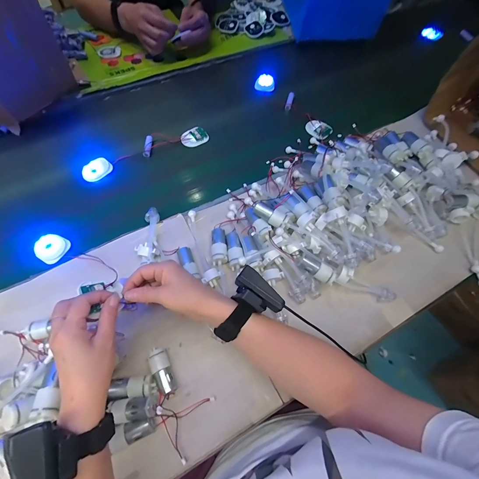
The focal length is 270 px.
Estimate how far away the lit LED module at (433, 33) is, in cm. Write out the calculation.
Endpoints: (422, 29), (441, 37)
Physical span ≈ 6.2 cm
Span in pixels = √((441 − 422)² + (37 − 29)²) = 21 px
Depth = focal length × physical span ÷ span in pixels = 270 × 6.2 ÷ 21 = 79.7 cm
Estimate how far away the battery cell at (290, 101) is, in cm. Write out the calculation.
Endpoints: (292, 91), (286, 111)
Physical span ≈ 5.1 cm
Span in pixels = √((292 − 286)² + (111 − 91)²) = 21 px
Depth = focal length × physical span ÷ span in pixels = 270 × 5.1 ÷ 21 = 65.6 cm
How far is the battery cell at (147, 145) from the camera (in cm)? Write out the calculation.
Endpoints: (150, 135), (146, 157)
Physical span ≈ 4.9 cm
Span in pixels = √((150 − 146)² + (157 − 135)²) = 22 px
Depth = focal length × physical span ÷ span in pixels = 270 × 4.9 ÷ 22 = 60.1 cm
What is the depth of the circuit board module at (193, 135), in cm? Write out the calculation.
Endpoints: (181, 143), (206, 131)
Physical span ≈ 6.1 cm
Span in pixels = √((206 − 181)² + (143 − 131)²) = 28 px
Depth = focal length × physical span ÷ span in pixels = 270 × 6.1 ÷ 28 = 58.8 cm
